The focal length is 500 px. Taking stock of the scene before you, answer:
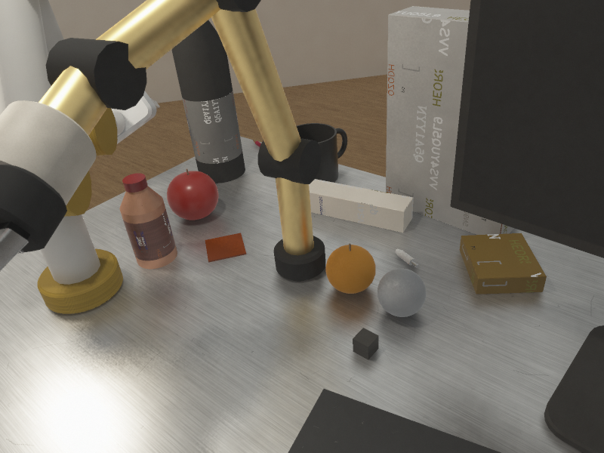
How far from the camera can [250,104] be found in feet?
1.704

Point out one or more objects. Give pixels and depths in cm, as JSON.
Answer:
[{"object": "tile", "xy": [225, 247], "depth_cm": 74.0}, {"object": "bottle", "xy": [210, 104], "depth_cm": 83.4}, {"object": "box", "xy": [361, 205], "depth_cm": 74.8}]

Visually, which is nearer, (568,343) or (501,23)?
(501,23)

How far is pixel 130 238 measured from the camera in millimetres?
695

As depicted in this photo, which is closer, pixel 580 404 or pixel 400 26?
pixel 580 404

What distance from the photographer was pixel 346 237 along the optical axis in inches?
29.14

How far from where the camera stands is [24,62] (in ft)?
1.790

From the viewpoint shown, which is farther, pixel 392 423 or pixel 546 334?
pixel 546 334

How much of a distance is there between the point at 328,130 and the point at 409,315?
420 millimetres

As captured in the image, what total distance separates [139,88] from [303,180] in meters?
0.223

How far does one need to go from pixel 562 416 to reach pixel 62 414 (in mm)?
492

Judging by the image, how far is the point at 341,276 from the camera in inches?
23.79

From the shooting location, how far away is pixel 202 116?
33.25 inches

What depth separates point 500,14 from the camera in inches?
15.57

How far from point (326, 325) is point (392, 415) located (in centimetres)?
15.3

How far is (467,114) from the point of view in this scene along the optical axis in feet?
1.492

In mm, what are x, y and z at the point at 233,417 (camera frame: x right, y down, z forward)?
(-68, 191, 497)

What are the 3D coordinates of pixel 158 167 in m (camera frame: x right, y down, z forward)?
(-0.811, -0.332, 2.829)
